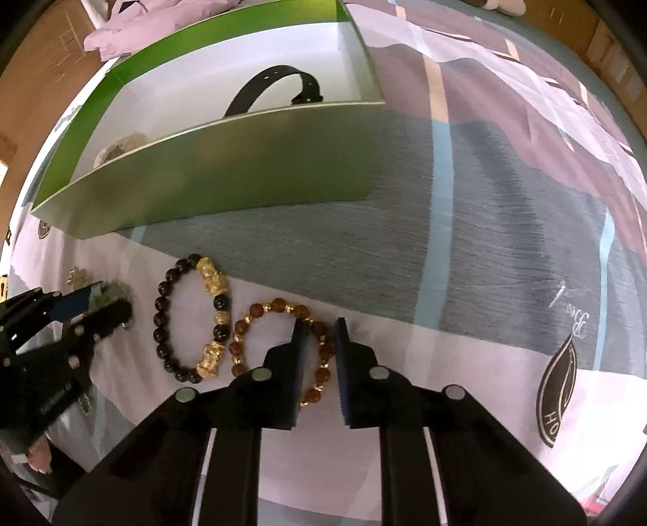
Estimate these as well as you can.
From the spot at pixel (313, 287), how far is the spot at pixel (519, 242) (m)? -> 0.136
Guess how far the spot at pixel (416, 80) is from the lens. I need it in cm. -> 17.2
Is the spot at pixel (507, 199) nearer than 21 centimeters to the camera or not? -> yes
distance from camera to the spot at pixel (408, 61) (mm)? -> 179
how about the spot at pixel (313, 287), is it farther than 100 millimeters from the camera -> yes
